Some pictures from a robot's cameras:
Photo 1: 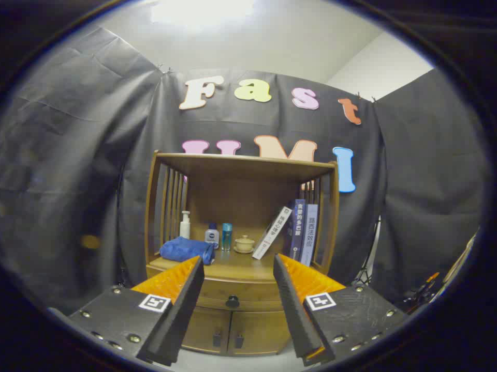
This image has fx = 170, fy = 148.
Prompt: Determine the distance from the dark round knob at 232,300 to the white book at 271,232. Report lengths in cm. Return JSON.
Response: {"value_cm": 31.9}

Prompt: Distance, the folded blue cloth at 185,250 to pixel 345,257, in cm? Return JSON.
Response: {"value_cm": 94.2}

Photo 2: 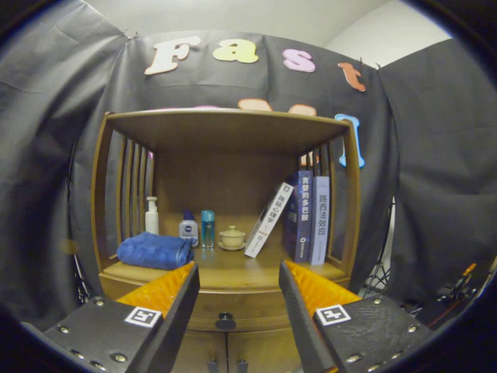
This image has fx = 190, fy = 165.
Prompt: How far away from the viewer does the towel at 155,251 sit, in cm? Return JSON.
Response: {"value_cm": 37.6}

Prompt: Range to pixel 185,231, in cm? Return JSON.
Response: {"value_cm": 58.2}

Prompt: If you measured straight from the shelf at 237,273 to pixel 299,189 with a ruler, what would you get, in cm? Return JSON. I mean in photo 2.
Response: {"value_cm": 27.5}

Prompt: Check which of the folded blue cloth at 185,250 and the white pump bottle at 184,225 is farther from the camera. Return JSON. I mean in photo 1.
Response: {"value": "white pump bottle"}

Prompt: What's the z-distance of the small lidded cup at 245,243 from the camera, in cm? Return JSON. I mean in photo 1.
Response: {"value_cm": 64.5}

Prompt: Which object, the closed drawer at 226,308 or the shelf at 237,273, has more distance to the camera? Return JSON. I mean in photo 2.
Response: {"value": "shelf"}

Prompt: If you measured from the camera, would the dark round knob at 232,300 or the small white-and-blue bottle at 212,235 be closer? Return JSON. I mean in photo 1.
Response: {"value": "dark round knob"}

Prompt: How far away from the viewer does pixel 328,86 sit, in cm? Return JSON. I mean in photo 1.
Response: {"value_cm": 104.7}

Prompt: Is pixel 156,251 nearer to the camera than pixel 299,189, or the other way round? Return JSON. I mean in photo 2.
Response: {"value": "pixel 156,251"}

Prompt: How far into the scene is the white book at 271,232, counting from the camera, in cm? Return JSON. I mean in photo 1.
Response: {"value_cm": 59.4}

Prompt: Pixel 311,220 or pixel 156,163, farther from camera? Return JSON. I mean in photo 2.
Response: {"value": "pixel 156,163"}

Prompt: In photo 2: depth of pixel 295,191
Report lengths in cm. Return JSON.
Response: {"value_cm": 50.9}

